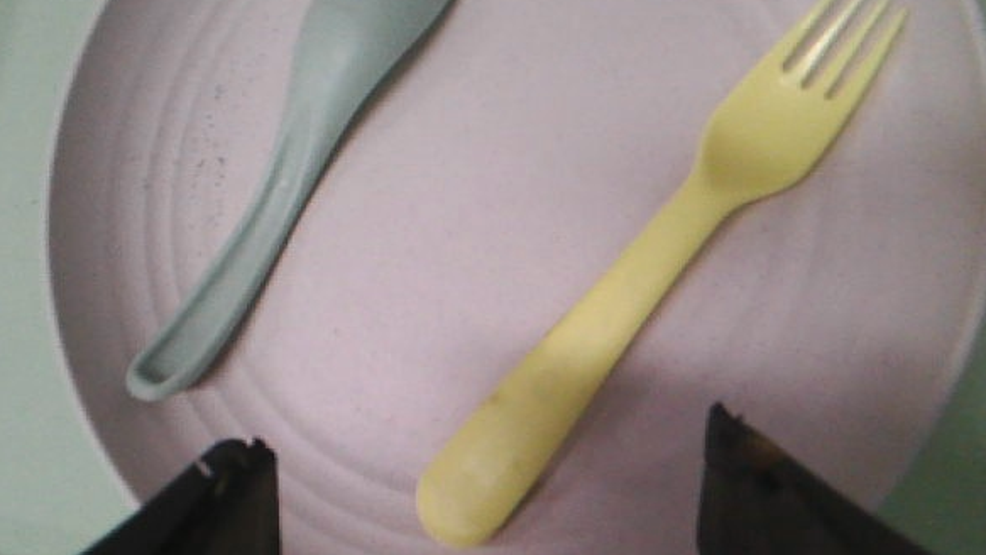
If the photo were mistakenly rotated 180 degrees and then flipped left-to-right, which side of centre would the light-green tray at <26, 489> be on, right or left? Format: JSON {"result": "left"}
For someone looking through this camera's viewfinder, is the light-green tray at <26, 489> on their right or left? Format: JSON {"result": "left"}
